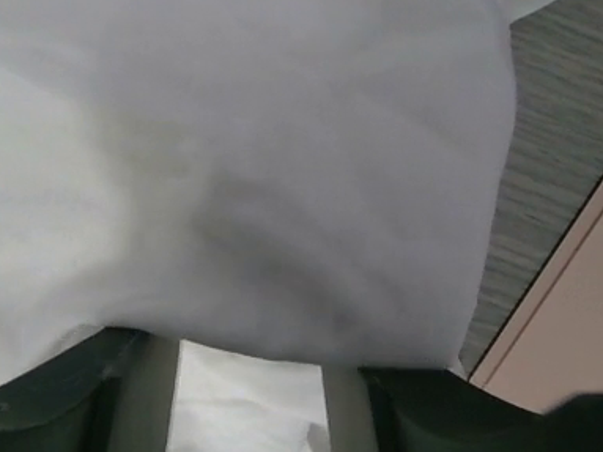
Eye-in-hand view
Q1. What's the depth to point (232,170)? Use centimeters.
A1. roughly 11.3 cm

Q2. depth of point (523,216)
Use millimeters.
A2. roughly 149 mm

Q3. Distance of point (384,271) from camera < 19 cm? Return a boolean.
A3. true

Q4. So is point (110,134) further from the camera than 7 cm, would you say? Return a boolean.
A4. true

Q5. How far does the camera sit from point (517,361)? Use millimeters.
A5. roughly 170 mm

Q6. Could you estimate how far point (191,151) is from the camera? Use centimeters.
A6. roughly 11.4 cm

